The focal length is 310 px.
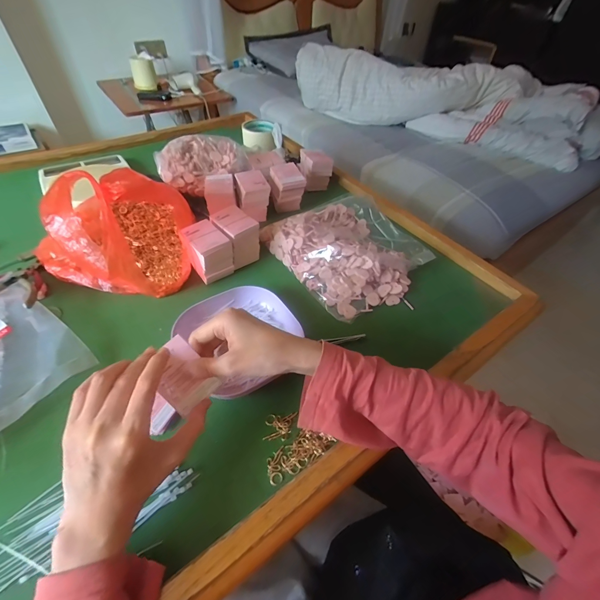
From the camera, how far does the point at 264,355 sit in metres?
0.27

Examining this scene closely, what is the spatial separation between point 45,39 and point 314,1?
136.3 centimetres

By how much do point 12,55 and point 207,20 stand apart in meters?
0.83

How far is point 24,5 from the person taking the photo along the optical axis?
1.30m

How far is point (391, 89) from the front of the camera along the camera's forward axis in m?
1.16

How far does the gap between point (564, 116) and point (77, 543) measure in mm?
1585

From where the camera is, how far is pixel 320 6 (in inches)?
67.97

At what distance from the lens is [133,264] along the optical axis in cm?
38.7

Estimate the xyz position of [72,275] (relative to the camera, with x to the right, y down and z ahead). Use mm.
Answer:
(-320, -34, 431)

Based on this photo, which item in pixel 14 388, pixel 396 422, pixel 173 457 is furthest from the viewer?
pixel 14 388

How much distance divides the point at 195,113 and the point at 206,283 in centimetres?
171.5

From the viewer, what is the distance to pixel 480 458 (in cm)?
30.1

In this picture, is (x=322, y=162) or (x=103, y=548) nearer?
(x=103, y=548)

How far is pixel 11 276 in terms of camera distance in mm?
430

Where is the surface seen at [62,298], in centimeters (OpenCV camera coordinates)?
(-33.7, -0.3, 43.6)

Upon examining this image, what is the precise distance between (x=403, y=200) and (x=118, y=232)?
97.6 centimetres

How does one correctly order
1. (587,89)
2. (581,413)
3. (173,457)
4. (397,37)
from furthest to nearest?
(397,37) > (581,413) > (587,89) > (173,457)

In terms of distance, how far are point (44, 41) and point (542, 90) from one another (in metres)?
2.16

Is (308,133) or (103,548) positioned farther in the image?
(308,133)

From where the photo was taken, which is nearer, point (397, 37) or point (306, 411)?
point (306, 411)

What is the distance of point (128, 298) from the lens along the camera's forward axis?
0.43 metres

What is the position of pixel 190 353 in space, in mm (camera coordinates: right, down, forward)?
(-104, 51, 291)

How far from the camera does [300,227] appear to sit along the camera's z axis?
48.4 cm
